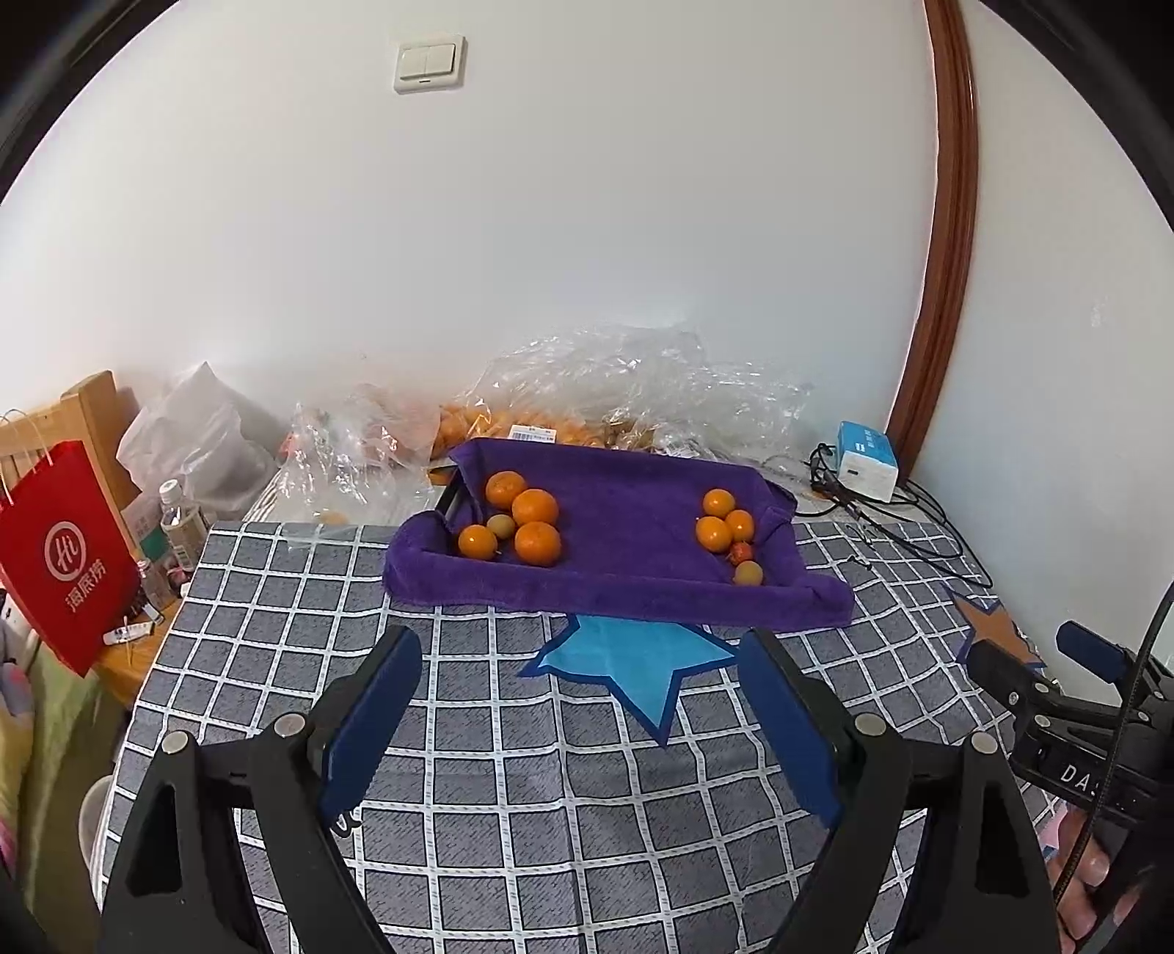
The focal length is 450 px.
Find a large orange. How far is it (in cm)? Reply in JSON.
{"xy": [536, 505], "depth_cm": 40.1}
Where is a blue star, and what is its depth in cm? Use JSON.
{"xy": [642, 660], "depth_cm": 31.5}
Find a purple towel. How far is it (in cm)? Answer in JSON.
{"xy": [633, 558], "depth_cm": 40.0}
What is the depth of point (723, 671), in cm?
31.1
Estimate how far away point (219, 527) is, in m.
0.34
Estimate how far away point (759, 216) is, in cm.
48.7
